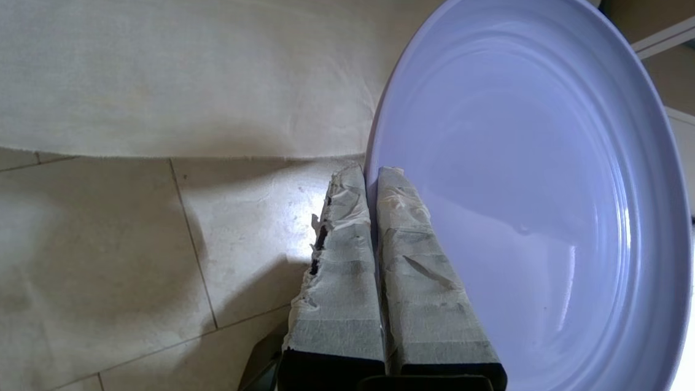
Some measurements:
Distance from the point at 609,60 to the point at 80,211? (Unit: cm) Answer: approx. 67.2 cm
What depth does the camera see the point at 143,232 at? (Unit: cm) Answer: approx. 62.3 cm
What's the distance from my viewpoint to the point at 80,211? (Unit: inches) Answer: approx. 23.3 in
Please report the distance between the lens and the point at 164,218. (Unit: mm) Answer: approx. 637 mm
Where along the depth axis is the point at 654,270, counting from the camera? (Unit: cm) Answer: approx. 20.3 cm
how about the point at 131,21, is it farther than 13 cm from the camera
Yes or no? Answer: yes
